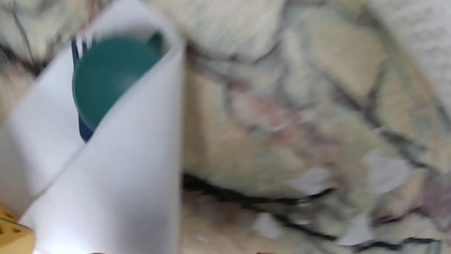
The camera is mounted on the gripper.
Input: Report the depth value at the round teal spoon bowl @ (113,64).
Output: 12.0 centimeters.
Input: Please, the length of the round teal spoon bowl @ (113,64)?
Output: 3.8 centimeters.
